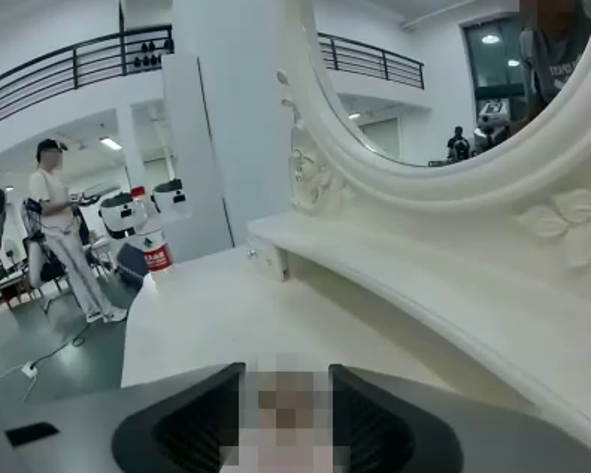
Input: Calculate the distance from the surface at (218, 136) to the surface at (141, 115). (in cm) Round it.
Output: Looks like 304 cm.
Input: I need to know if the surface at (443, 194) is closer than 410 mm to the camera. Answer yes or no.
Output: yes
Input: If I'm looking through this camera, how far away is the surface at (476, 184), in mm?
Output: It's roughly 192 mm from the lens.
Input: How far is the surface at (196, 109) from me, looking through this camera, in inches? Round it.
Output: Roughly 54 in from the viewpoint.
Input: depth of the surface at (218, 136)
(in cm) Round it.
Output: Maybe 126 cm.
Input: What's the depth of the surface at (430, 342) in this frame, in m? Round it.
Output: About 0.23 m.
